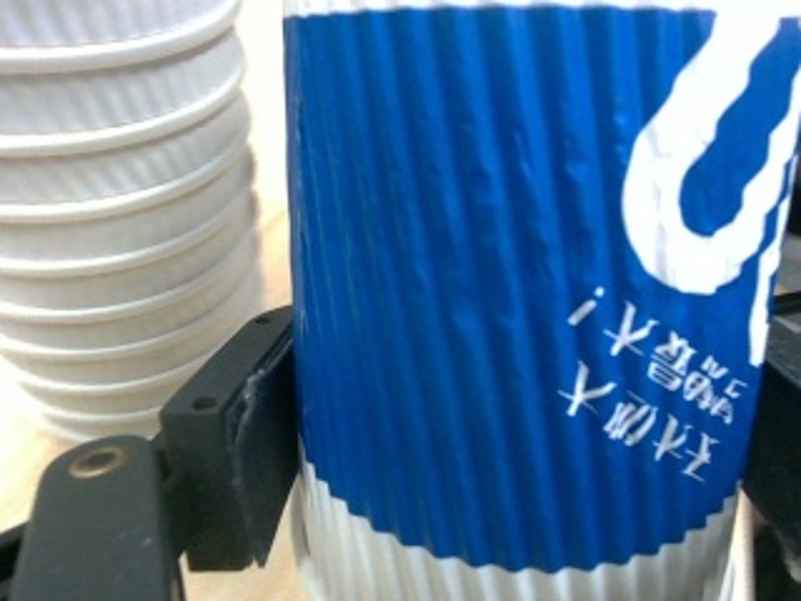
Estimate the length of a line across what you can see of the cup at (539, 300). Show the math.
Physical span ≈ 5.3 cm
Endpoints: (296, 300), (769, 300)
Span in the image = 769 - 296 = 473 px
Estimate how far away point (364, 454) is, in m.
0.061
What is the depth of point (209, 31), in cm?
10.4
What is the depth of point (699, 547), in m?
0.064
